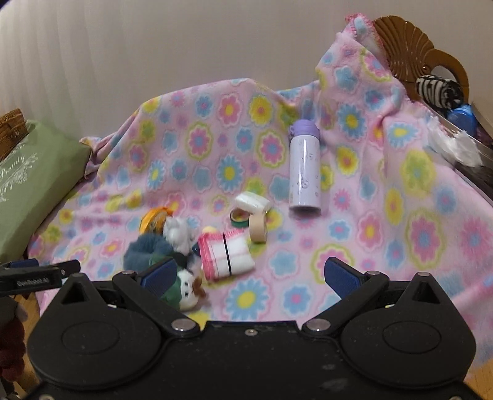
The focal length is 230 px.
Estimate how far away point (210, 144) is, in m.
0.482
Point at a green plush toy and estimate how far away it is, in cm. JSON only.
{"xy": [182, 292], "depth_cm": 26.7}
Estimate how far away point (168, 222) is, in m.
0.364
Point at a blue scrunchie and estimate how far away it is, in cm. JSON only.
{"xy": [145, 249], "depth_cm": 35.2}
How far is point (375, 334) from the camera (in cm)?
4.7
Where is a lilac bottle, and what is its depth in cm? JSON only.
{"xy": [303, 172], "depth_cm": 41.3}
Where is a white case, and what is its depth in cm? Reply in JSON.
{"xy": [253, 203], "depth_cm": 42.6}
